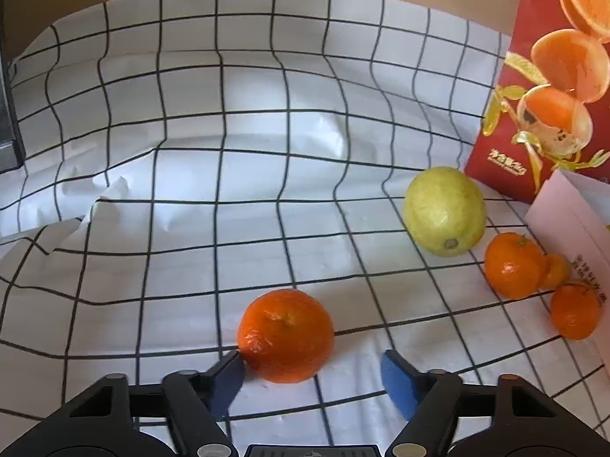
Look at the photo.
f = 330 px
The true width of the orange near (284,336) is 4.3 cm.
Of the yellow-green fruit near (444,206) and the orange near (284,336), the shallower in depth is the orange.
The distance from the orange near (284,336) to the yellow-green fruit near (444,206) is 12.8 cm.
